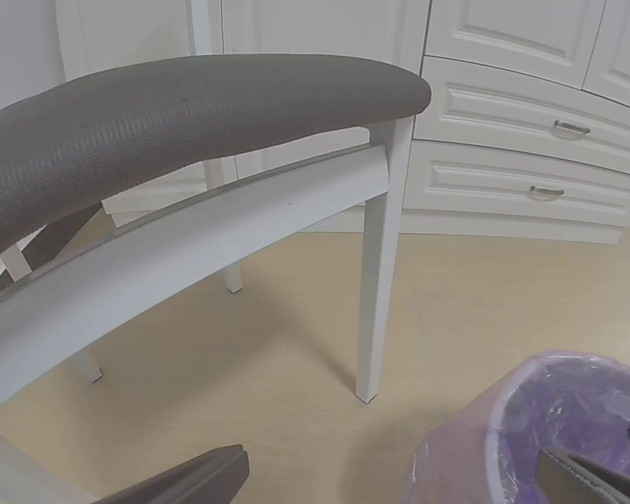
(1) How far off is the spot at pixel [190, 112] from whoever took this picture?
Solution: 118mm
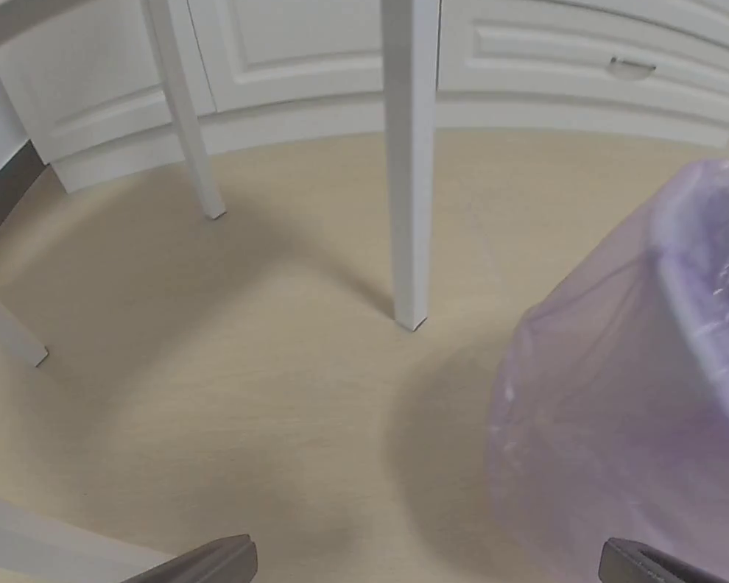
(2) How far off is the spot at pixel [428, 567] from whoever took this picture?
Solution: 243mm
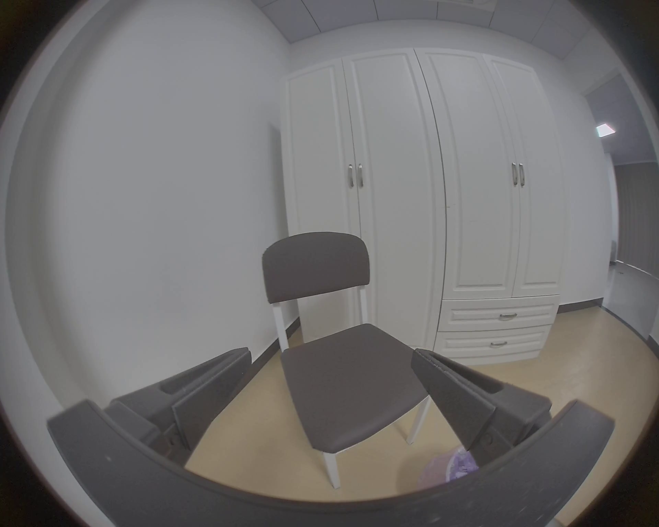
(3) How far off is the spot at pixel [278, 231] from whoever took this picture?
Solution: 1209mm
